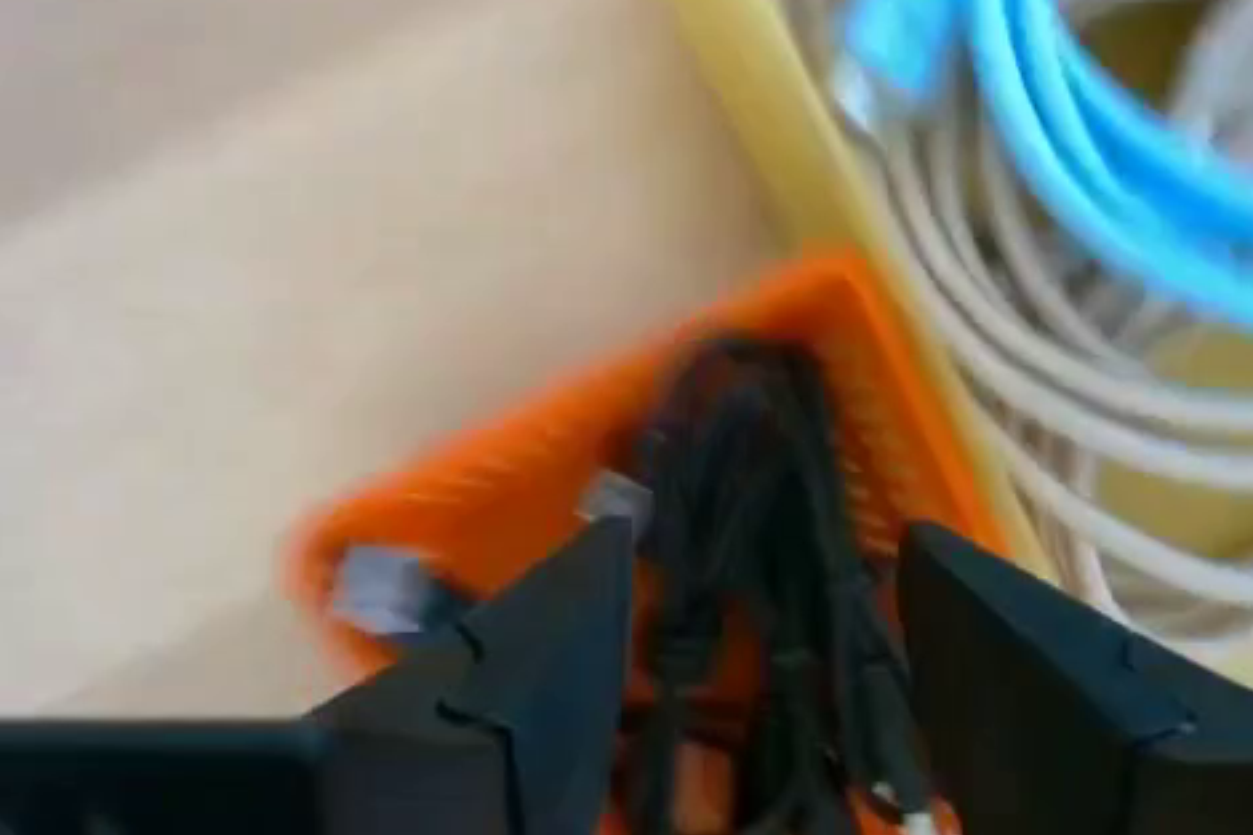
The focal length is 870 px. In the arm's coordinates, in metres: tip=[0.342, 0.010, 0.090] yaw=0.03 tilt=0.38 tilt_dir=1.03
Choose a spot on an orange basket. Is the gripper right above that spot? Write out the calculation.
Orange basket: at (534, 476)
Where the gripper would land: (670, 495)
Gap right in the image ≈ -0.026 m
Gap up in the image ≈ 0.004 m
Image right, in the arm's axes = (cos(yaw), sin(yaw)) = (cos(0.03), sin(0.03)) = (1.000, 0.030)
Image up, in the arm's axes = (-sin(yaw), cos(yaw)) = (-0.030, 1.000)
Move = gap right × image right + gap up × image up = -0.026 × (1.000, 0.030) + 0.004 × (-0.030, 1.000) = (-0.026, 0.003) m
New position = tip + move = (0.342, 0.010) + (-0.026, 0.003) = (0.316, 0.013) m
Distance to move = √((-0.026)² + 0.003²) = 0.026 m
Lined up (within 0.02 m)? 0.026 ≥ 0.02, so no
